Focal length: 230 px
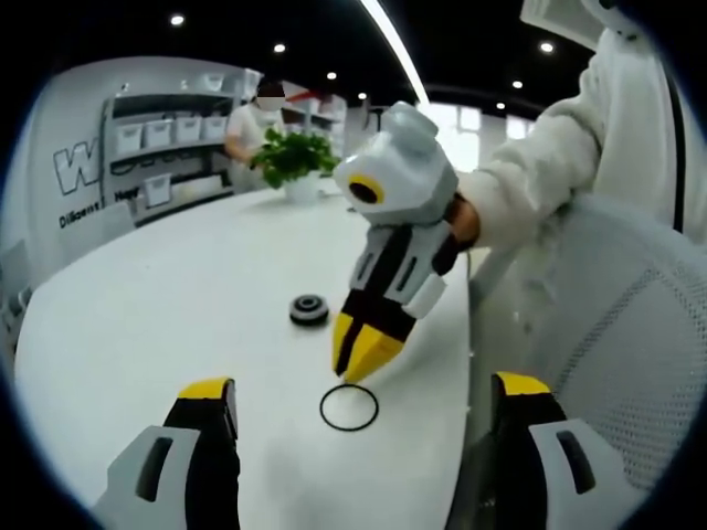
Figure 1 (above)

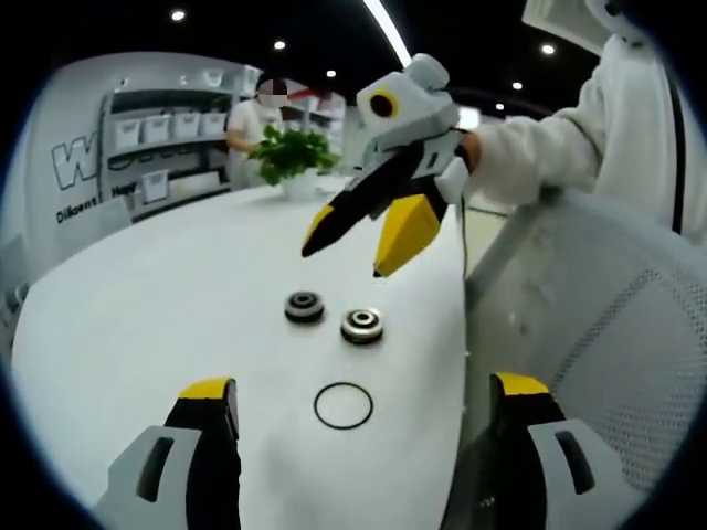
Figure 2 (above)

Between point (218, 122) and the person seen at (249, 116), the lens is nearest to the person seen at (249, 116).
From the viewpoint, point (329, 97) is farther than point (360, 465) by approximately 342.3 cm.
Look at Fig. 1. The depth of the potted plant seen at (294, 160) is 76.3 cm.
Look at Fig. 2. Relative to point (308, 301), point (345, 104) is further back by 370.9 cm.
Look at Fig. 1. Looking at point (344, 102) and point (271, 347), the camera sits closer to point (271, 347).
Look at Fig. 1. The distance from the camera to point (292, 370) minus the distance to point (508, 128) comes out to -344.4 cm.
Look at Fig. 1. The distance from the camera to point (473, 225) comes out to 18.5 cm.
